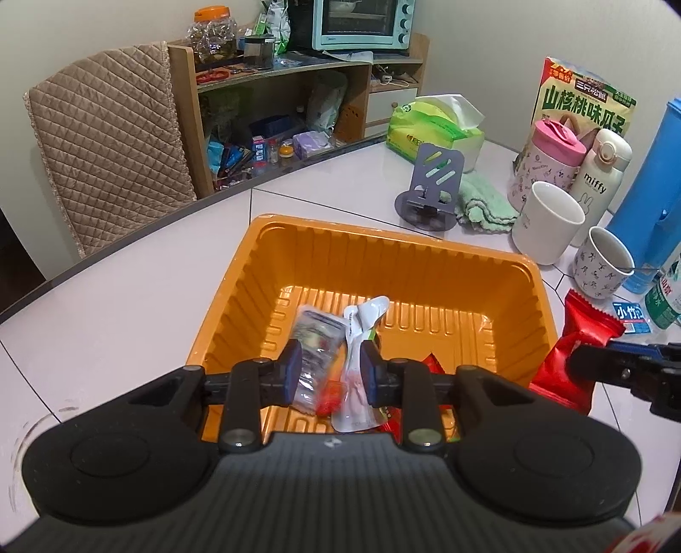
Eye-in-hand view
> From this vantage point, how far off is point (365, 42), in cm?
91.6
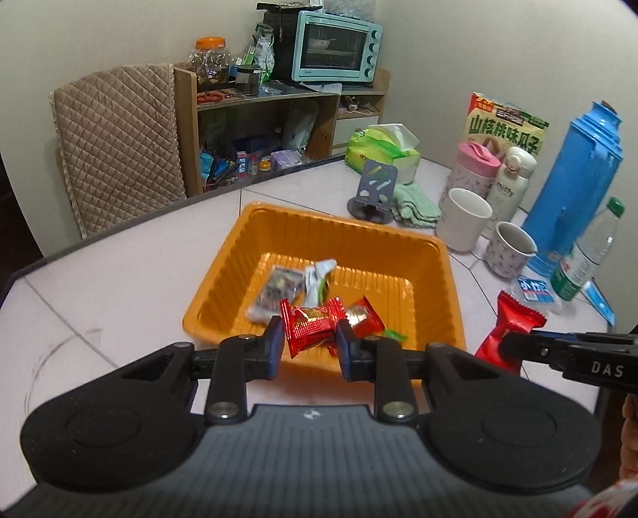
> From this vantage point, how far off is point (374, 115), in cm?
128.5
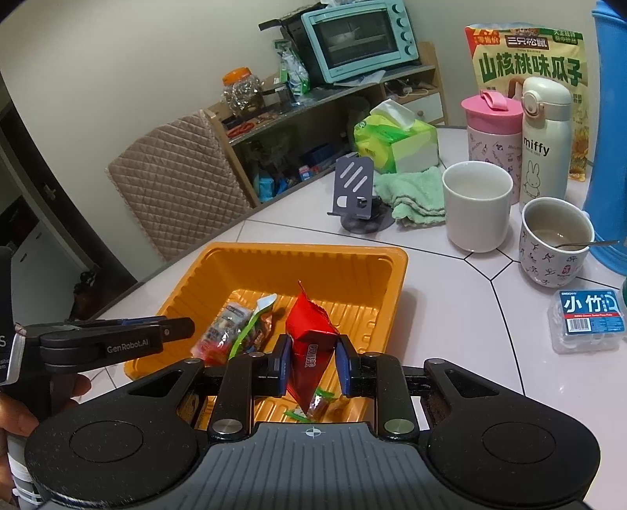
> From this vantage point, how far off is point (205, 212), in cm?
107.8
